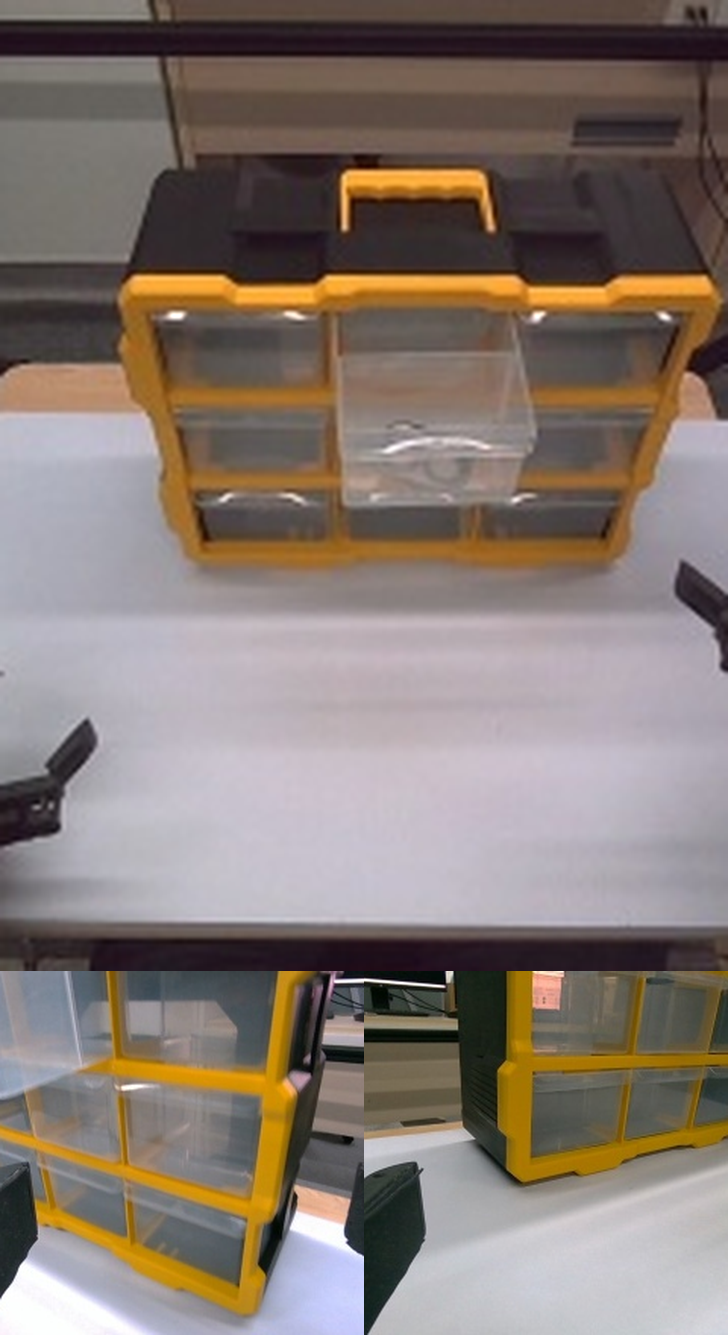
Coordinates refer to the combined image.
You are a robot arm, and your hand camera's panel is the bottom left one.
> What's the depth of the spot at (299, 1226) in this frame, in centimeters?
40.8 cm
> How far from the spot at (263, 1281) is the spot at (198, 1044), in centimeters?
18.9 cm
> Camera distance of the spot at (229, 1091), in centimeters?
21.6 cm
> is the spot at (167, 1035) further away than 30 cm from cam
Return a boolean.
False
